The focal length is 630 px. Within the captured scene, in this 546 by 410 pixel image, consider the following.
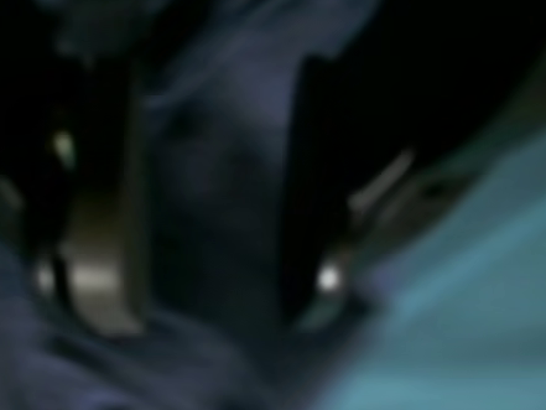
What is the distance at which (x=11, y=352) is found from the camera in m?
0.218

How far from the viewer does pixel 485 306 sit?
0.812ft

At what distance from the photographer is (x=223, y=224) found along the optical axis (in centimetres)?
21.6

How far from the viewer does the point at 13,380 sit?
0.719ft

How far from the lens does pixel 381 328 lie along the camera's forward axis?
0.804 feet

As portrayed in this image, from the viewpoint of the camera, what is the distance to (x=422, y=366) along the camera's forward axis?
0.818 feet

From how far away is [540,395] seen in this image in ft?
0.838

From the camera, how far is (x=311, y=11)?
20.5 cm
